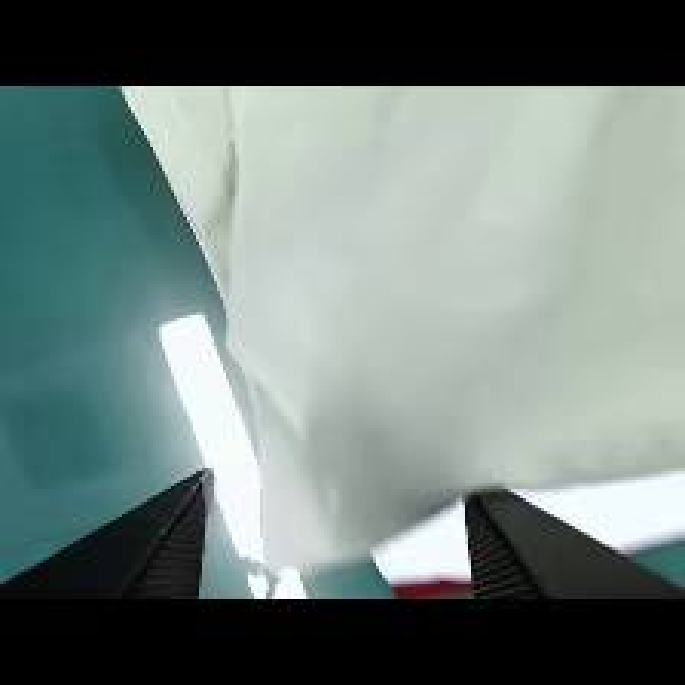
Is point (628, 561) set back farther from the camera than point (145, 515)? No.
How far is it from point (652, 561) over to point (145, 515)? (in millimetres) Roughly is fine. Estimated: 300 millimetres.
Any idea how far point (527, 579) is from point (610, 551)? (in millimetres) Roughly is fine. They're about 14 millimetres apart.
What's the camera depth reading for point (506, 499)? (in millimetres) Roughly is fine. Point (506, 499) sits about 143 millimetres away.
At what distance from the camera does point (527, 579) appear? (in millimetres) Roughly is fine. Roughly 122 millimetres.
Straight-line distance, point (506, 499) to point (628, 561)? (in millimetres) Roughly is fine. About 31 millimetres, straight-line.
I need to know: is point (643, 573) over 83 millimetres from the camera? Yes.
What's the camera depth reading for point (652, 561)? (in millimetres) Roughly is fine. Maybe 348 millimetres.
